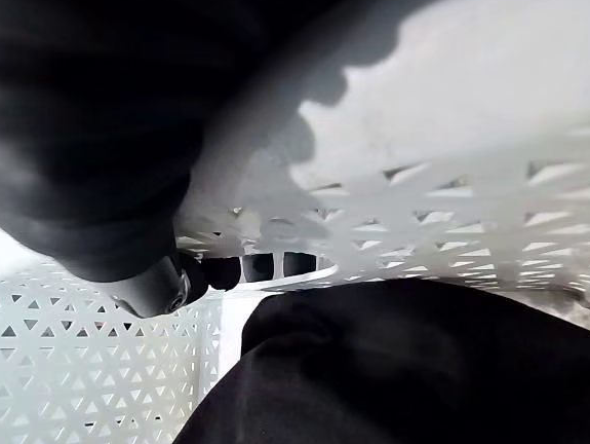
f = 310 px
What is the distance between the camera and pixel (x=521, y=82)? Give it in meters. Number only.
0.043
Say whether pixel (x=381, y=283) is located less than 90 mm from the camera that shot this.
No
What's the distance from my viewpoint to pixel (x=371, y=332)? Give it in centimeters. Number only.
14.1
